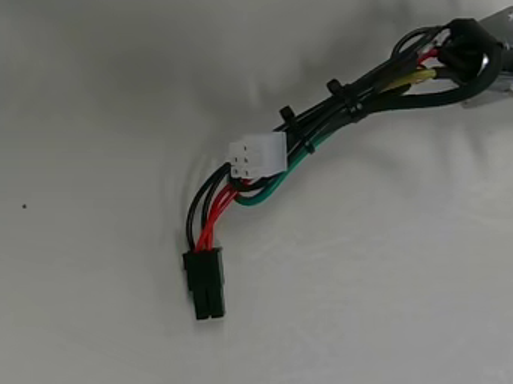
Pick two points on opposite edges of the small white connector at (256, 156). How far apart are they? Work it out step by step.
Actual span ≈ 1.6 cm
Edges: (254, 133), (259, 179)
Span in the image = sqrt((259 - 254)^2 + (179 - 133)^2) = 46 px
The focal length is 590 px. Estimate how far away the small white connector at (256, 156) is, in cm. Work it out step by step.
Distance from the camera = focal length * actual span / span in the image = 590 * 1.6 / 46 = 20.5 cm
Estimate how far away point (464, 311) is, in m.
0.226
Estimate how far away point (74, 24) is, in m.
0.245
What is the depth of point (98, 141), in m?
0.238
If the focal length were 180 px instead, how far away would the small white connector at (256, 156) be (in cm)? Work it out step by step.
Distance from the camera = focal length * actual span / span in the image = 180 * 1.6 / 46 = 6.3 cm
